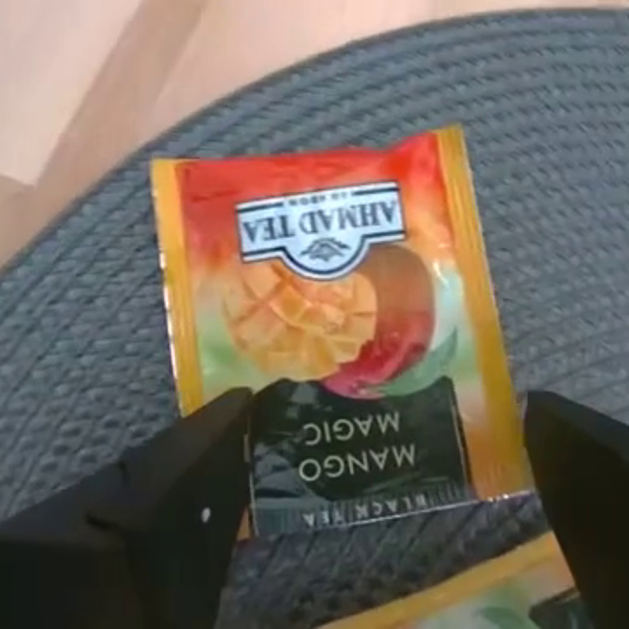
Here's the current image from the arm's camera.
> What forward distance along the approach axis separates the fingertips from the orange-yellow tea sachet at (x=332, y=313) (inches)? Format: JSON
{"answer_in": 0.3}
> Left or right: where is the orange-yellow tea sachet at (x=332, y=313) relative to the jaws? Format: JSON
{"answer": "left"}
